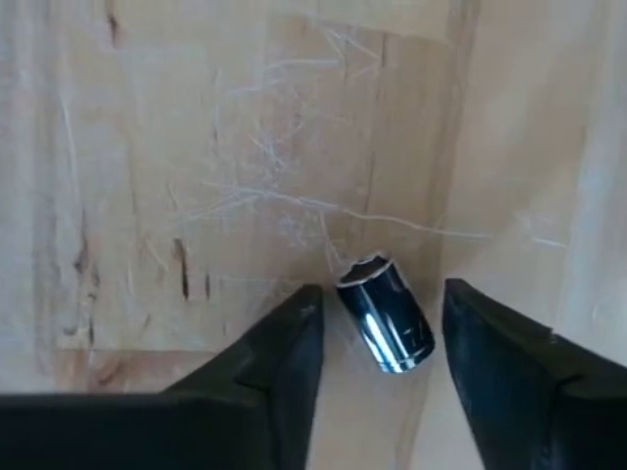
[request] Give the depth of the small shiny socket near [385, 315] relative to the camera. Report lengths in millimetres.
[reply] 99
[request] Give me the range from the camera to point [20, 374]. Report lengths in millimetres.
[reply] 104
[request] Does point [186, 60] sit beyond the 40 mm mark from the camera? (yes/no)
[reply] Yes.
[request] what is distance between the small shiny socket near [385, 315] and point [435, 46]
Report lengths in millimetres.
[reply] 68
[request] At what distance from the camera does point [399, 159] appear, in millimetres?
[reply] 109
[request] From where this photo was taken, how far away is point [139, 93], in millimetres?
[reply] 98
[request] Can you tell how far point [435, 46] is from the camera, in millimetres?
[reply] 105
[request] distance point [399, 159] and point [331, 161]
Report lengths in millimetres.
[reply] 18
